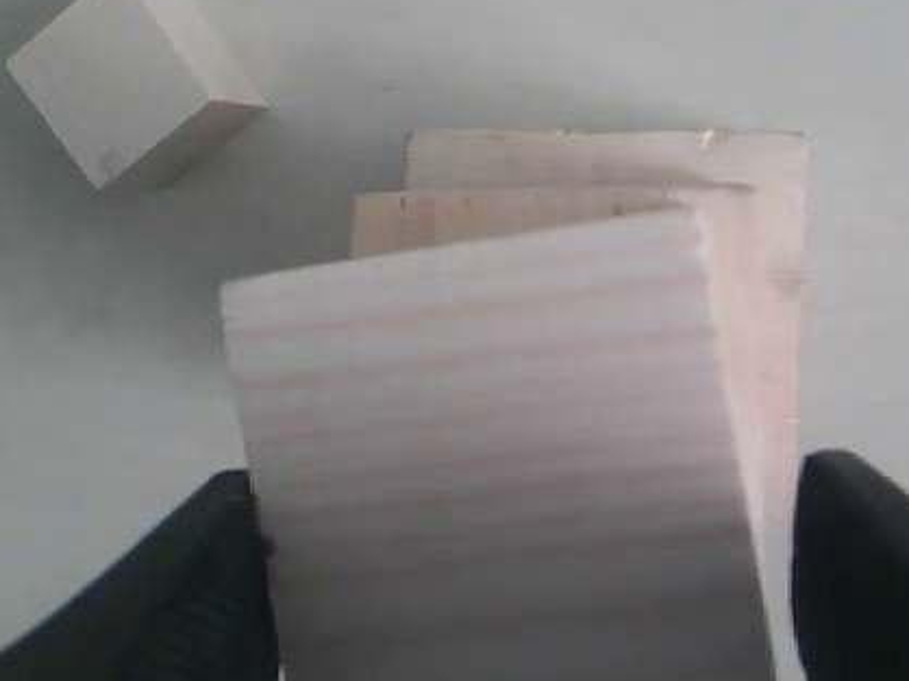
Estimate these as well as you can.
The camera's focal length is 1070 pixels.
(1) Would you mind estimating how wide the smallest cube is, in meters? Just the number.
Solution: 0.051
